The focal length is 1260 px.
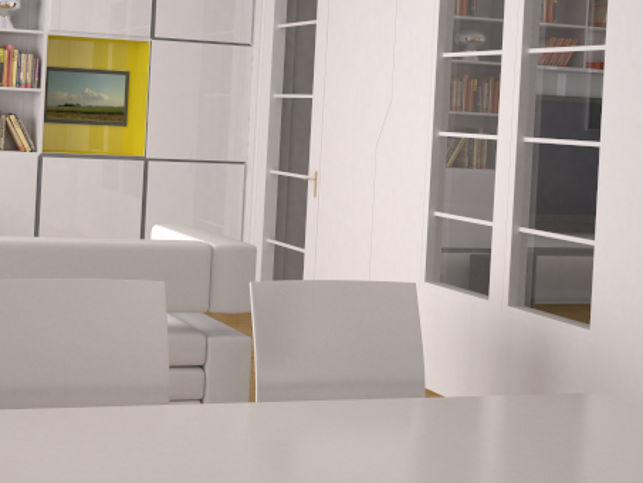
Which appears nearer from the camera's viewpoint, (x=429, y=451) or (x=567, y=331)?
(x=429, y=451)

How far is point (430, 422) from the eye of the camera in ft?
9.01

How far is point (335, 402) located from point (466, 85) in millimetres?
3716

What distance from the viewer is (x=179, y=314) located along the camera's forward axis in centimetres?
527

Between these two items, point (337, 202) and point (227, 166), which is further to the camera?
point (227, 166)

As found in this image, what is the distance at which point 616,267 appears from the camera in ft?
17.2

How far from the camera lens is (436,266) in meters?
6.60

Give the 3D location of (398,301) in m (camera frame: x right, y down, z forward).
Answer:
(0.20, 0.16, 3.40)

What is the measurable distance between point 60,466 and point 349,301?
1.29 metres

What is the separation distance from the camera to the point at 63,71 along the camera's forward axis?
853 cm

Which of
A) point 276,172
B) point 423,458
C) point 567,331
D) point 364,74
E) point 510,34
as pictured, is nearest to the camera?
point 423,458

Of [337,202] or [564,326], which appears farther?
[337,202]

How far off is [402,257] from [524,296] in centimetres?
107

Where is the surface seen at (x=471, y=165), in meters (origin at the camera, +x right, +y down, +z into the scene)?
(0.73, -0.38, 6.29)

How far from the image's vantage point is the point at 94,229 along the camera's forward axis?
8.46 m

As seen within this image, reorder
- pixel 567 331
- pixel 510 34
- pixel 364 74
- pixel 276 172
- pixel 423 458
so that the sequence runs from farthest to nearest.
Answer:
pixel 276 172 > pixel 364 74 > pixel 510 34 > pixel 567 331 > pixel 423 458

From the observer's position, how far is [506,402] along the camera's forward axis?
2996 millimetres

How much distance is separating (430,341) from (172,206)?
2.74 metres

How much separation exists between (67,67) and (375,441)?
6.48 meters

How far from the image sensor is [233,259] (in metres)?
4.80

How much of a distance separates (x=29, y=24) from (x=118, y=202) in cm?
137

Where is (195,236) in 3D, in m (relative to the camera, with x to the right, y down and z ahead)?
(-0.50, -0.02, 5.03)

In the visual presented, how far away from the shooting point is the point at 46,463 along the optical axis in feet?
7.27
